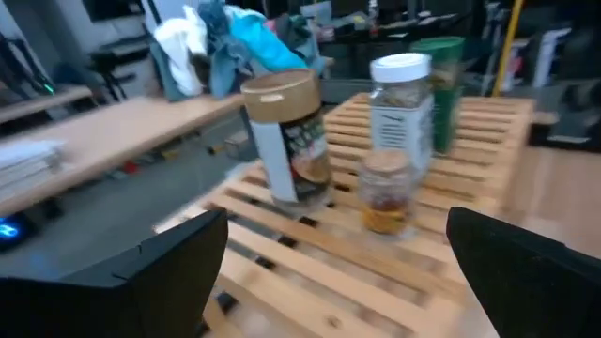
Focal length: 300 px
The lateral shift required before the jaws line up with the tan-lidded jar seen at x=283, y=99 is 2.5 cm left.
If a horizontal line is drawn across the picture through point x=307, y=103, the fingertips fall below it.
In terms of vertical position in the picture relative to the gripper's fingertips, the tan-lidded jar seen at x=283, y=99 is further up.
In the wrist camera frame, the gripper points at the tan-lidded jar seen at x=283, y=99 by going up.
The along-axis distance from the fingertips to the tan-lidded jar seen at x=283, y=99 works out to 12.3 cm.
